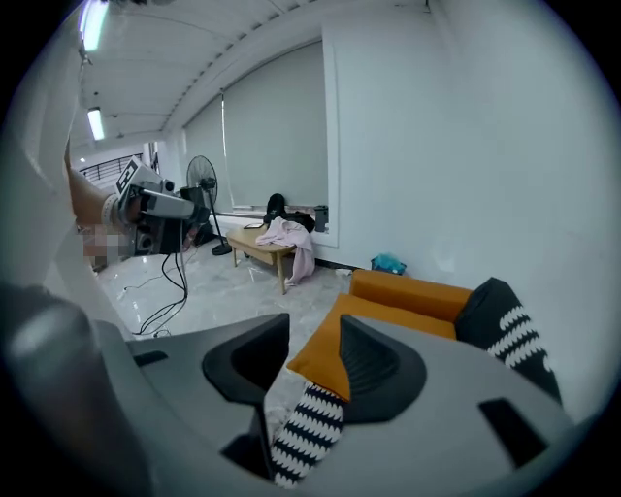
pixel (247, 223) depth: 1.73 metres.
range pixel (212, 194) to the standing fan @ (208, 182): 0.18 metres.
